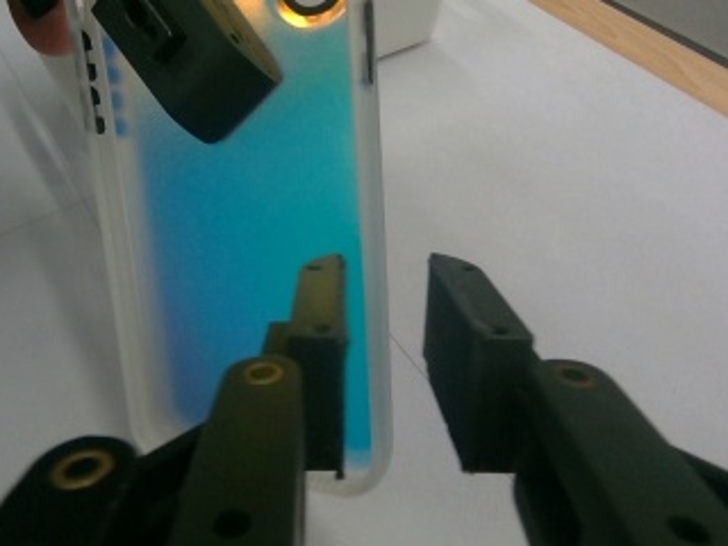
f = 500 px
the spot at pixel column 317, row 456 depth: 7.5 cm.
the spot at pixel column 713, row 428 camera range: 22.7 cm.
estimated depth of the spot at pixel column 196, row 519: 4.7 cm.
